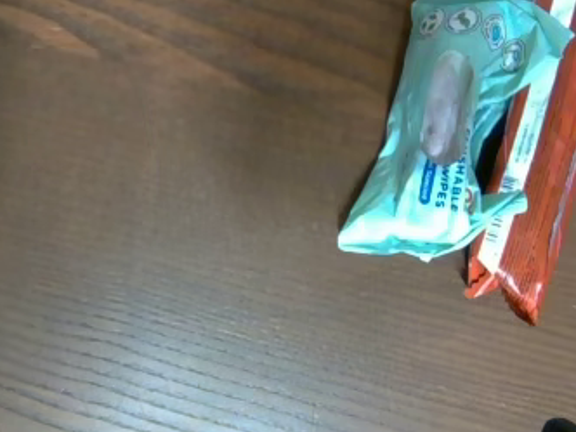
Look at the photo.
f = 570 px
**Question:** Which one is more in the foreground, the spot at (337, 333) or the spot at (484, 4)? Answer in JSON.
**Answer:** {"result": "spot at (484, 4)"}

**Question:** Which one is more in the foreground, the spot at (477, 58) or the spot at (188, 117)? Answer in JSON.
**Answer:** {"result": "spot at (477, 58)"}

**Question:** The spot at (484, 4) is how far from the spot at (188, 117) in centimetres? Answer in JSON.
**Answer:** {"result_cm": 13.6}

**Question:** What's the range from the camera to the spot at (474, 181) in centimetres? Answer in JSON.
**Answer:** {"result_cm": 23.7}

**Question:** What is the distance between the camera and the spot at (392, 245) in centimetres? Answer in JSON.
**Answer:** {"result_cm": 24.9}

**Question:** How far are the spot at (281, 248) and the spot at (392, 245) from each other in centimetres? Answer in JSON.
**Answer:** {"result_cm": 5.3}

